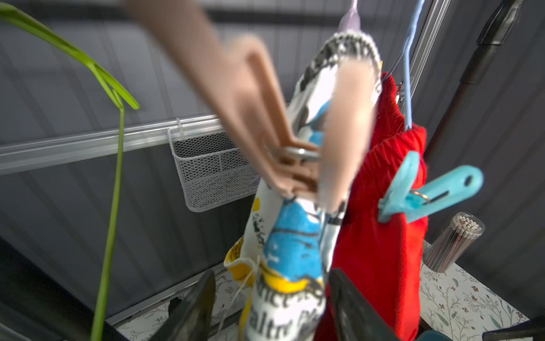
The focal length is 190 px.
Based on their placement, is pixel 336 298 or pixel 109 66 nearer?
pixel 336 298

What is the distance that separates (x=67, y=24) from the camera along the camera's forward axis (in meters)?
0.248

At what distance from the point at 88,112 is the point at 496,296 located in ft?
3.605

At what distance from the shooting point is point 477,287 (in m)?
0.595

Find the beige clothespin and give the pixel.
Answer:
(266,141)

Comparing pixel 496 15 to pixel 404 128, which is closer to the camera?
pixel 404 128

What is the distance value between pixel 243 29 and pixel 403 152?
1.094 feet

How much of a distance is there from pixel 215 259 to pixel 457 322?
0.715 metres

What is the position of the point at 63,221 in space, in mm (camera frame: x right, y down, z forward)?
(-392, 90, 357)

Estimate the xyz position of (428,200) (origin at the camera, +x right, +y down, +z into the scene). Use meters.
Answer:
(0.109, 0.020, 0.134)

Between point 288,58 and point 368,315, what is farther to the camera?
point 288,58

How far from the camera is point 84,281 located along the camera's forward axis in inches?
17.23

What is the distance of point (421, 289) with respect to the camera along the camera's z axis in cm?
58.6

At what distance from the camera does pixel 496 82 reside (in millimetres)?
504

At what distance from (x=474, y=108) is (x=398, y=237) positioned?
685mm

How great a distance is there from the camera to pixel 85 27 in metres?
0.257

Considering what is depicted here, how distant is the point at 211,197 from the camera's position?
34.2cm

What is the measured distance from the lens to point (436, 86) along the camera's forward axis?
2.017ft
